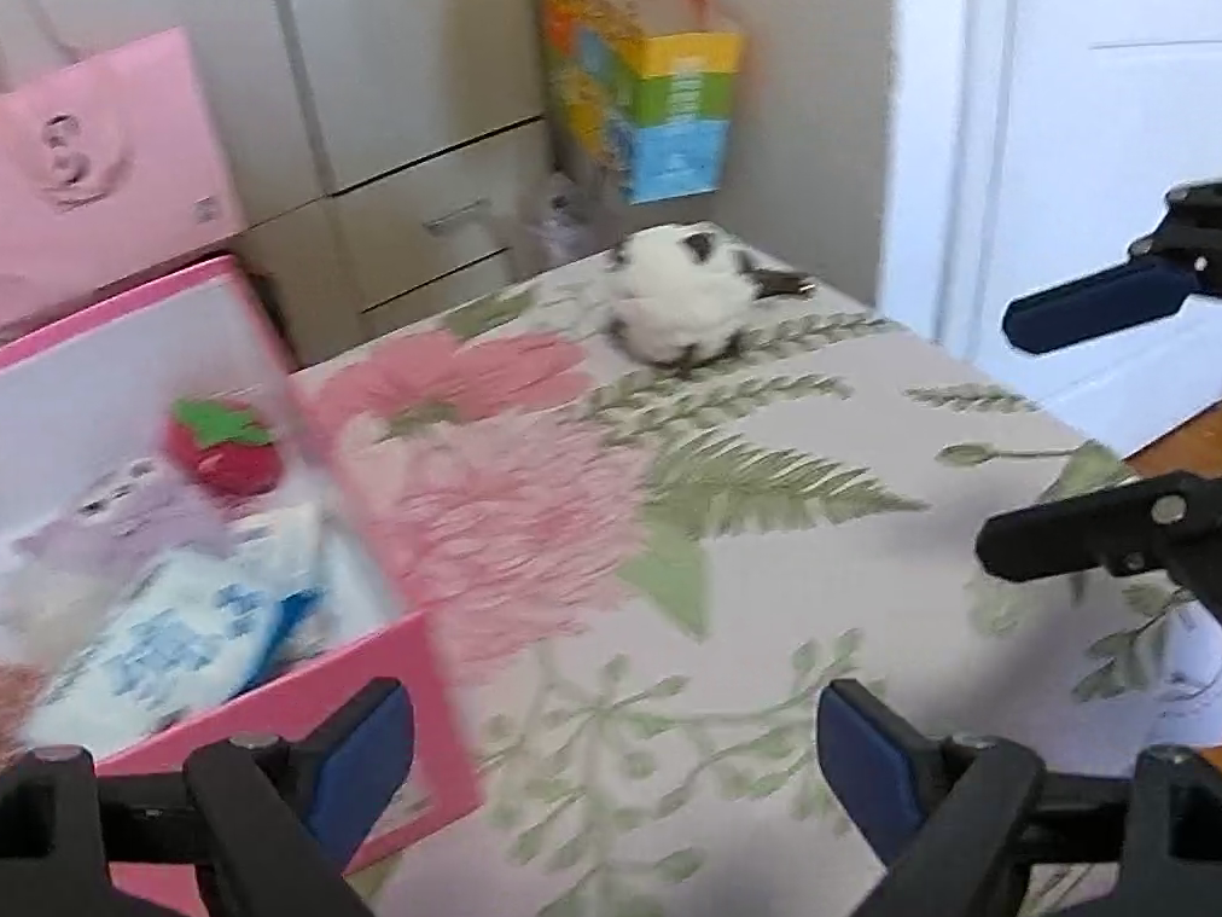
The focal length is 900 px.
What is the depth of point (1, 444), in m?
0.399
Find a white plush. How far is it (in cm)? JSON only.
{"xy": [692, 299], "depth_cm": 46.3}
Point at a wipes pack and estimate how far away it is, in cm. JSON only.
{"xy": [175, 642], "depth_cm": 31.9}
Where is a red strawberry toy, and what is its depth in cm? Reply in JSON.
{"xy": [222, 452], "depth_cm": 42.1}
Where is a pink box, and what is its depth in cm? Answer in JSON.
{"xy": [443, 747], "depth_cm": 27.3}
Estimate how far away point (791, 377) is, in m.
0.486
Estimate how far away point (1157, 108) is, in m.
0.857
